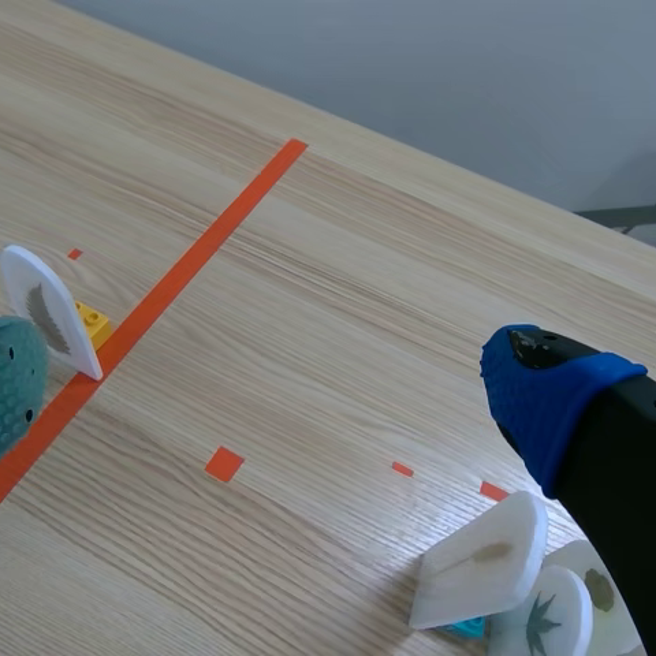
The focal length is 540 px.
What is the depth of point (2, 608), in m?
0.293
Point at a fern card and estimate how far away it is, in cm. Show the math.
Position in the image: (44, 305)
Opposite edges: (0, 254), (98, 359)
Size in pixels = √((98 - 0)² + (359 - 254)²) = 144 px
Actual size ≈ 8.9 cm
Depth = focal length · actual size / size in pixels = 540 · 8.9 / 144 = 33.4 cm
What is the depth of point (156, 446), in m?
0.355
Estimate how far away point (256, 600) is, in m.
0.312
